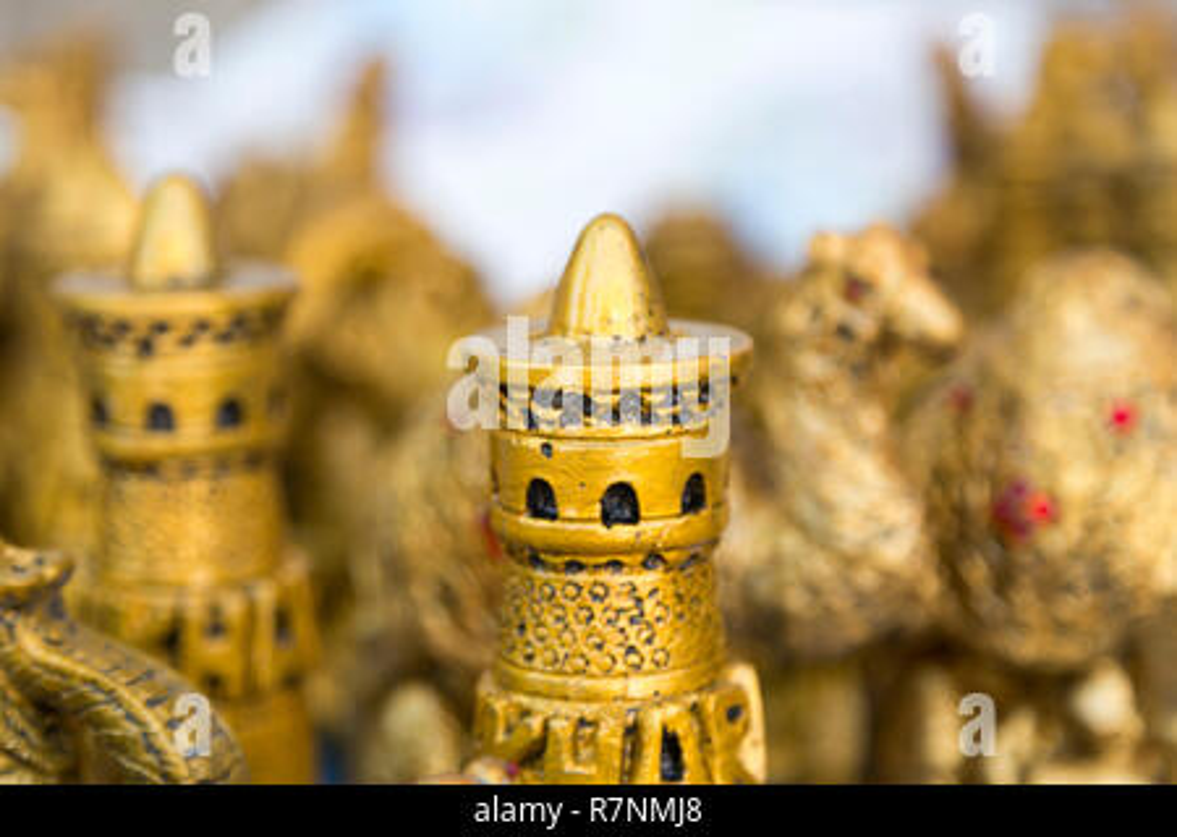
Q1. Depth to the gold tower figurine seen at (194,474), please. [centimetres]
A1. 31.5 cm.

